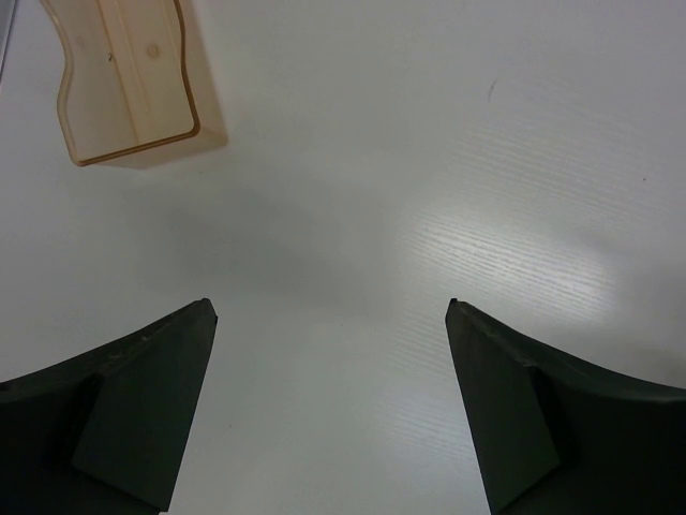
depth of the spot at (258,129): 29.8 cm
the translucent amber box camera distance: 29.8 cm
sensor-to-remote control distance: not found
depth of the spot at (109,38): 29.5 cm
